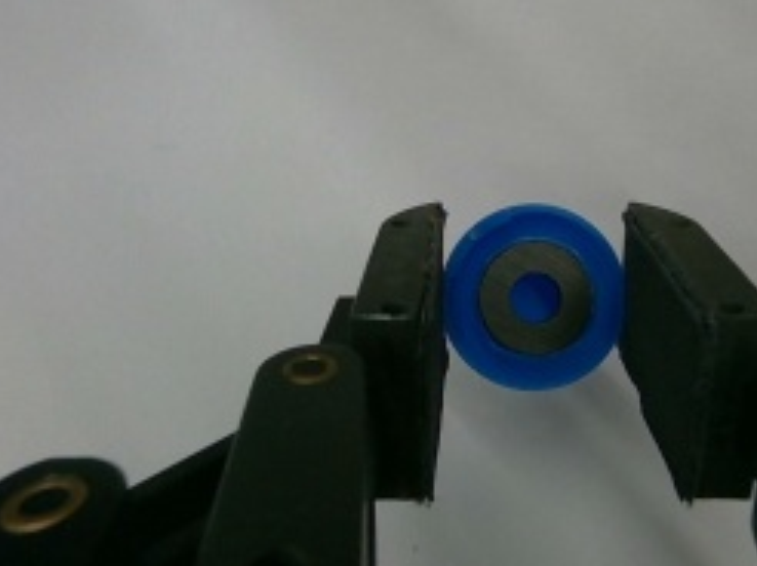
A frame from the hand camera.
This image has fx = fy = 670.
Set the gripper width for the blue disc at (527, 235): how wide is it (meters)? Close to 0.023 m.
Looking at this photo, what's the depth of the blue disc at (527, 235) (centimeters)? It's roughly 8.9 cm from the lens.
